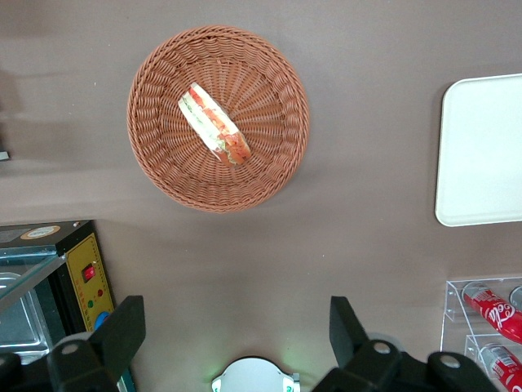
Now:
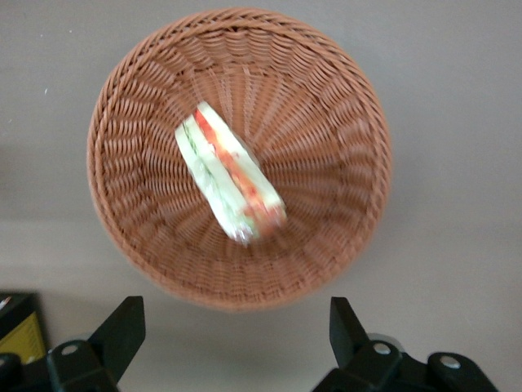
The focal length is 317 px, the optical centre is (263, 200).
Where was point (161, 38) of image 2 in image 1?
[167, 46]
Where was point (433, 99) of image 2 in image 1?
[337, 70]
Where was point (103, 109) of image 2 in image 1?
[135, 90]
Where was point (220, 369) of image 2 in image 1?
[219, 267]
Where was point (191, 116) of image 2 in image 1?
[187, 92]
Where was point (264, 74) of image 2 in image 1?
[230, 63]
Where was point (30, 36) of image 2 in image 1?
[85, 50]
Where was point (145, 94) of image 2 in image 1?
[158, 80]
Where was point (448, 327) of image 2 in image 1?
[368, 224]
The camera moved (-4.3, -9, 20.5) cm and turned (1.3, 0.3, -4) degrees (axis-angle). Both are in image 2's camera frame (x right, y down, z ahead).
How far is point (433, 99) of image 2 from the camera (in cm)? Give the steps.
Match in image 1: (337, 70)
Lens distortion: small
With the camera's turn undone = (337, 70) rotated by (-1.3, -0.3, 4) degrees = (343, 84)
Shift in x = 343 − 433 = -90 px
Pixels from centre = 343 − 263 = 80 px
Depth = (focal length × move right − pixels from centre × move ahead) / shift = (317 × (-4.3) − 80 × 20.5) / (-90) = (-1363.1 − 1640) / (-90) = -3003.1 / (-90) = 33.4 cm
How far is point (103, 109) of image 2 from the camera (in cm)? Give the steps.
Match in image 1: (135, 90)
Lens distortion: small
With the camera's turn undone = (135, 90) rotated by (-1.3, -0.3, 4) degrees = (142, 89)
Shift in x = 142 − 103 = 39 px
Pixels from centre = 142 − 263 = -121 px
Depth = (focal length × move right − pixels from centre × move ahead) / shift = (317 × (-4.3) − (-121) × 20.5) / 39 = (-1363.1 − (-2480.5)) / 39 = 1117.4 / 39 = 28.7 cm
